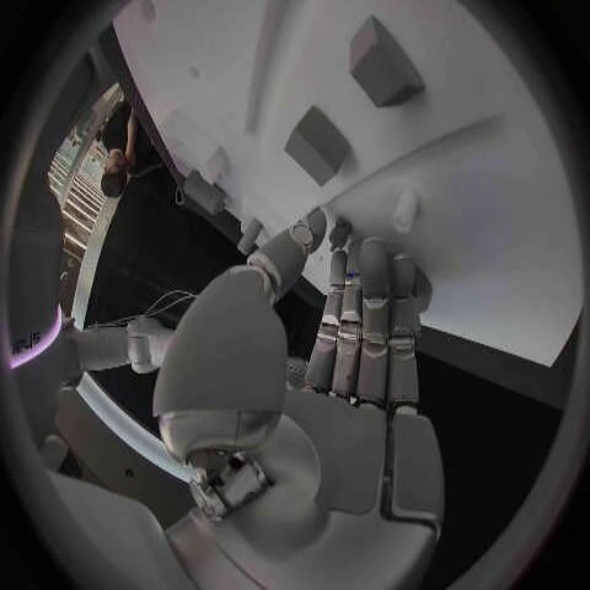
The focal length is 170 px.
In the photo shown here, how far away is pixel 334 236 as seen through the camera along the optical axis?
115 mm

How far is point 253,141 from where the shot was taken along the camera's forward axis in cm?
9.4

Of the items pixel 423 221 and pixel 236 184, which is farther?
pixel 236 184

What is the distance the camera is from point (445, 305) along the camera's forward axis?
0.11 metres

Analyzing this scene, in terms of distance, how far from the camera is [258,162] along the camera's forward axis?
4.41 inches

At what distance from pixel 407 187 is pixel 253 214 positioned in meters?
0.16

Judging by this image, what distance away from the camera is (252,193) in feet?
0.52

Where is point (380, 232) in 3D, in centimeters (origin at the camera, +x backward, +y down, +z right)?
(-10.1, -3.3, 5.4)

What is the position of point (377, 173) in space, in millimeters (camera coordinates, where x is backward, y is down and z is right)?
(-67, -46, 38)

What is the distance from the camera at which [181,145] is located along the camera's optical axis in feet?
0.40

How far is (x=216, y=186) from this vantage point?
19.8 centimetres

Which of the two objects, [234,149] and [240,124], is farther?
[234,149]

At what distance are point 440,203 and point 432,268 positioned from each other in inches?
1.89

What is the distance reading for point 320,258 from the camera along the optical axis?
0.20 m

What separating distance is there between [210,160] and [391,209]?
147 millimetres

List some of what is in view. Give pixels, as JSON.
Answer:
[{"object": "board", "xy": [481, 161]}]

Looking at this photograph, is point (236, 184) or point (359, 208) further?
point (236, 184)

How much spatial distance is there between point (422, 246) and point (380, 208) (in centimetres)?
3.3
